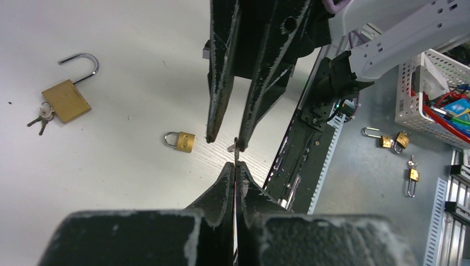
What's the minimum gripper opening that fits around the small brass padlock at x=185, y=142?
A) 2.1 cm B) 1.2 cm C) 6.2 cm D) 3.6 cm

D)

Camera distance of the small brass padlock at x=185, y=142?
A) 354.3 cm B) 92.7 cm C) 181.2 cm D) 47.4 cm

D)

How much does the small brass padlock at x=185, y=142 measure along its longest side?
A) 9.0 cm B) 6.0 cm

B)

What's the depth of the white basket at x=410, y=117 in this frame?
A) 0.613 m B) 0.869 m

A)

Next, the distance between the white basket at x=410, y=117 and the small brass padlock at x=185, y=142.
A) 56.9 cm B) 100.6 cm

A)

